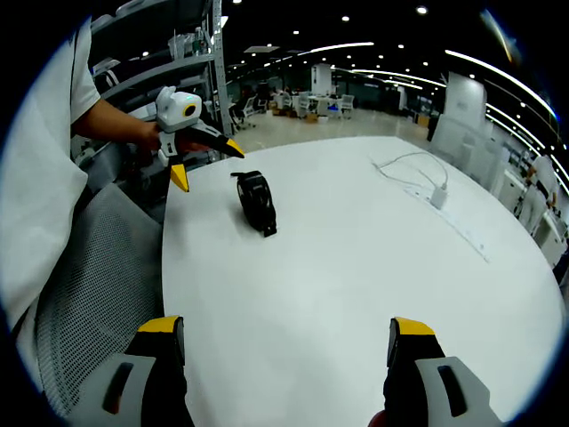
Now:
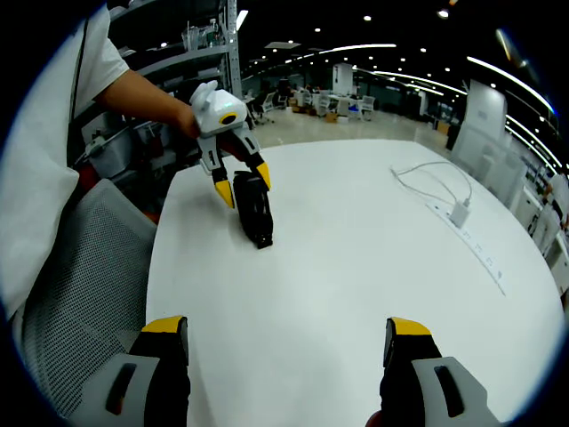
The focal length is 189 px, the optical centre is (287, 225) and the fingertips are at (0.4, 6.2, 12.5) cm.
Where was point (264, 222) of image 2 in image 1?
[268, 214]
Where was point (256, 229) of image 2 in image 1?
[261, 220]
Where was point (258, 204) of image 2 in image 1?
[263, 197]
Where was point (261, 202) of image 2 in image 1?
[265, 195]
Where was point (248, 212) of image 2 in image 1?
[252, 205]
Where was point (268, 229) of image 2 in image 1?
[272, 219]
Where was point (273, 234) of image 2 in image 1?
[277, 223]
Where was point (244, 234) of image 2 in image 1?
[250, 225]
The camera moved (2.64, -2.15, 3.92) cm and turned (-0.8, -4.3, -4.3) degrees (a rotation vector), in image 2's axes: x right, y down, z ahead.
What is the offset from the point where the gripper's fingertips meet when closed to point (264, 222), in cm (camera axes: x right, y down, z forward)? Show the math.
Same point in image 1: (268, 214)
Lens distortion: small
Corrected for the turn = (268, 214) rotated by (0.8, 4.3, 4.3) degrees = (283, 211)
Parallax in x = 283 - 264 = 19 px
Pixels from centre = 283 - 287 = -4 px
Depth = (focal length * move right - pixels from centre * move ahead) / parallax = (189 * 2.64 - (-4) * 3.92) / 19 = (498.96 - (-15.68)) / 19 = 514.64 / 19 = 27.1 cm
Right of the camera = (x - centre x) * depth / focal length = (264 - 287) * 27.1 / 189 = -3.3 cm
Down from the camera = (y - centre y) * depth / focal length = (222 - 225) * 27.1 / 189 = -0.4 cm
From the fingertips = (right, down, depth) - fingertips = (-3.3, -0.4, 27.1) - (0.4, 6.2, 12.5) = (-3.7, -6.6, 14.6) cm
Between the fingers? no
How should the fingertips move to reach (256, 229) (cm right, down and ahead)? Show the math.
Same point in image 1: (261, 220)
Lens distortion: small
Corrected for the turn = (261, 220) rotated by (0.8, 4.3, 4.3) degrees = (276, 216)
Parallax in x = 276 - 256 = 20 px
Pixels from centre = 276 - 287 = -11 px
Depth = (focal length * move right - pixels from centre * move ahead) / parallax = (189 * 2.64 - (-11) * 3.92) / 20 = (498.96 - (-43.12)) / 20 = 542.08 / 20 = 27.1 cm
Right of the camera = (x - centre x) * depth / focal length = (256 - 287) * 27.1 / 189 = -4.4 cm
Down from the camera = (y - centre y) * depth / focal length = (229 - 225) * 27.1 / 189 = 0.6 cm
From the fingertips = (right, down, depth) - fingertips = (-4.4, 0.6, 27.1) - (0.4, 6.2, 12.5) = (-4.8, -5.6, 14.6) cm
Between the fingers? no
